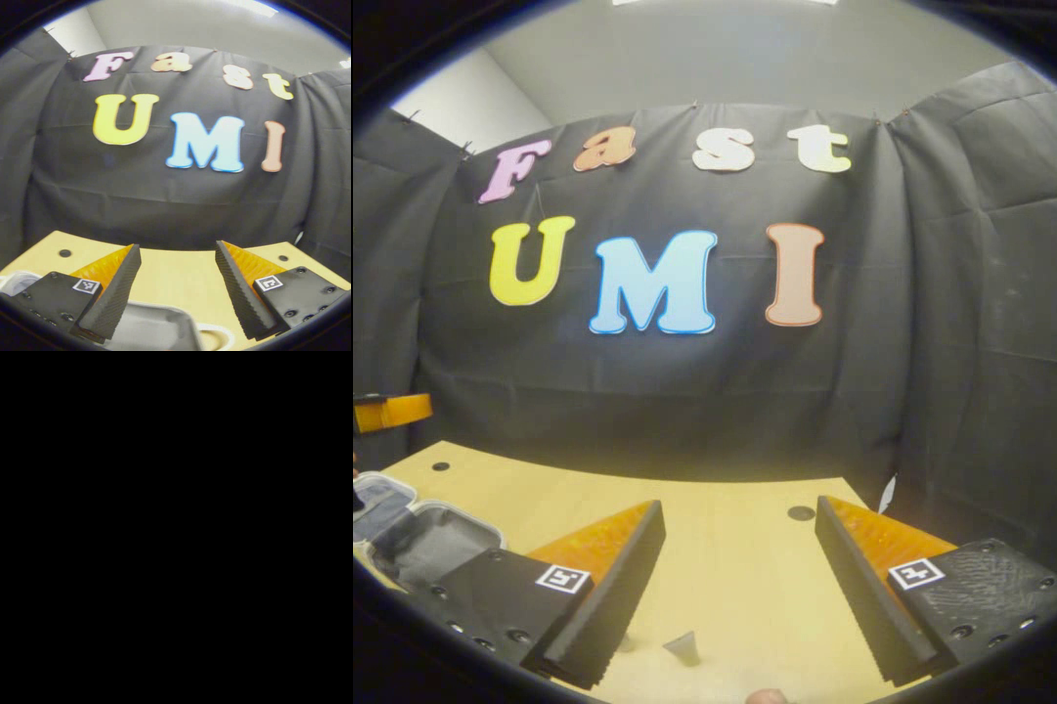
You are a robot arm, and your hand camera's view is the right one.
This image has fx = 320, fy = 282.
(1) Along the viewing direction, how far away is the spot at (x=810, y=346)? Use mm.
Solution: 685 mm
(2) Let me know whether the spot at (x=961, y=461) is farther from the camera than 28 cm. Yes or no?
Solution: yes
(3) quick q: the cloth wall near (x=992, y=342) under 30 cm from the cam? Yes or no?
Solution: no
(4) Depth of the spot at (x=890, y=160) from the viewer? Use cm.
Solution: 61.6 cm
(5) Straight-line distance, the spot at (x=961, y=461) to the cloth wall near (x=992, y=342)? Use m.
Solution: 0.279 m
